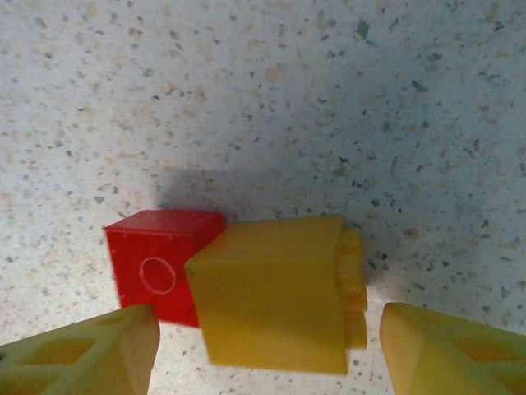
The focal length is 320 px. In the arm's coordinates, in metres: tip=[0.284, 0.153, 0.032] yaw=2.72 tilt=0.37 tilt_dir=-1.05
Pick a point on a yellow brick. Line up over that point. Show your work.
Yellow brick: pixel (271, 291)
Where the gripper would land: (269, 320)
Gap right in the image ≈ 0.005 m
Gap up in the image ≈ 0.015 m
Image right, in the arm's axes = (cos(yaw), sin(yaw)) = (cos(2.72), sin(2.72)) = (-0.912, 0.409)
Image up, in the arm's axes = (-sin(yaw), cos(yaw)) = (-0.409, -0.912)
Move = gap right × image right + gap up × image up = 0.005 × (-0.912, 0.409) + 0.015 × (-0.409, -0.912) = (-0.011, -0.012) m
New position = tip + move = (0.284, 0.153) + (-0.011, -0.012) = (0.273, 0.141) m
Length of the move = √((-0.011)² + (-0.012)²) = 0.016 m
Lined up already (within 0.02 m)? 0.016 < 0.02, so yes
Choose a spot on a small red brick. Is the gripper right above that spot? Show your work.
Small red brick: pixel (157, 263)
Where the gripper would land: (269, 320)
Gap right in the image ≈ -0.034 m
Gap up in the image ≈ 0.014 m
Image right, in the arm's axes = (cos(yaw), sin(yaw)) = (cos(2.72), sin(2.72)) = (-0.912, 0.409)
Image up, in the arm's axes = (-sin(yaw), cos(yaw)) = (-0.409, -0.912)
Move = gap right × image right + gap up × image up = -0.034 × (-0.912, 0.409) + 0.014 × (-0.409, -0.912) = (0.025, -0.027) m
New position = tip + move = (0.284, 0.153) + (0.025, -0.027) = (0.309, 0.126) m
Length of the move = √(0.025² + (-0.027)²) = 0.037 m
Lined up (within 0.02 m)? 0.037 ≥ 0.02, so no
